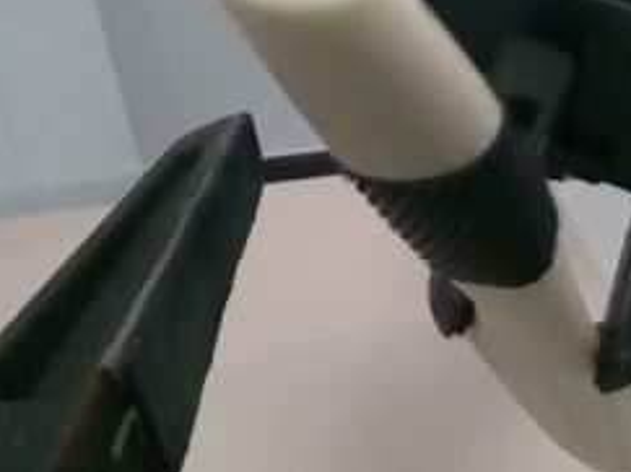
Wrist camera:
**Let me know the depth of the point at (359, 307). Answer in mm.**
703 millimeters.

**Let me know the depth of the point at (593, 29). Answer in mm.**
210 millimeters.

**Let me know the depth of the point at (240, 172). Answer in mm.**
125 millimeters.

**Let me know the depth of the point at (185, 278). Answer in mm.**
106 millimeters.

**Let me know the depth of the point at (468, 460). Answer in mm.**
531 millimeters.

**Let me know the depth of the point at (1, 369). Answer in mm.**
90 millimeters.

